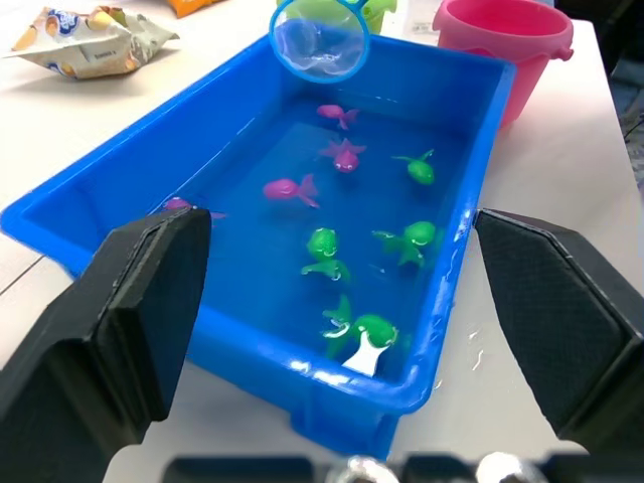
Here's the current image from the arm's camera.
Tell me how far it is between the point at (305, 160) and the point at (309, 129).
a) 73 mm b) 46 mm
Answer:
b
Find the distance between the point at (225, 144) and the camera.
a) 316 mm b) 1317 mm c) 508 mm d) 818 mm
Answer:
a
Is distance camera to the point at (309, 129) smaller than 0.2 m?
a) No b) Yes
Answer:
a
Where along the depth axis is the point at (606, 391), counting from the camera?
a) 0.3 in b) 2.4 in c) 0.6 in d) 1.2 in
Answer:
b
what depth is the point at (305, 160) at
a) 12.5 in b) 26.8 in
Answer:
a
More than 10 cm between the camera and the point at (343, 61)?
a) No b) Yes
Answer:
b
